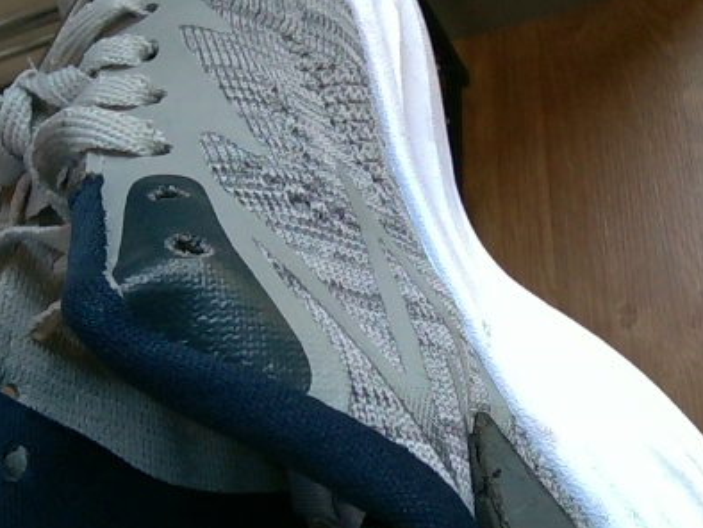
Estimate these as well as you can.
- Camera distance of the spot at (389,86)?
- around 15.1 centimetres
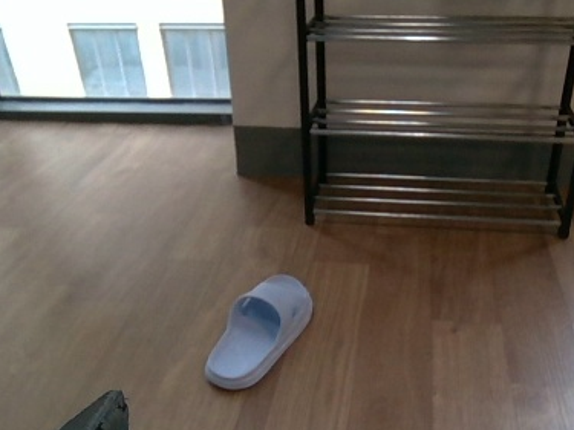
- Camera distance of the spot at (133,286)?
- around 106.6 centimetres
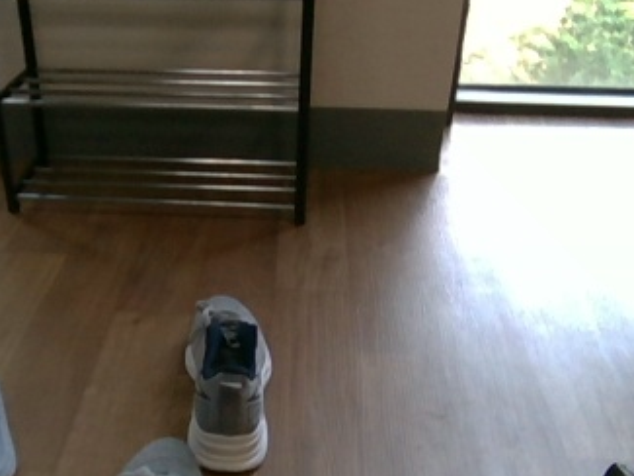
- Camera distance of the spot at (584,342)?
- around 108.2 centimetres
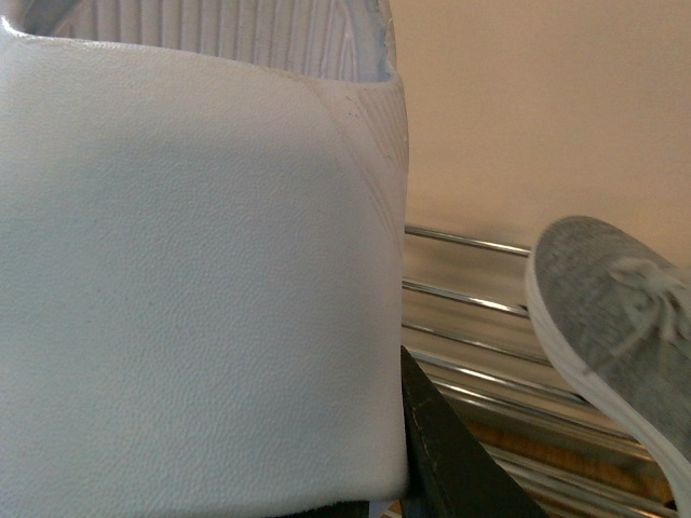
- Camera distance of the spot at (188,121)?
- around 6.3 centimetres
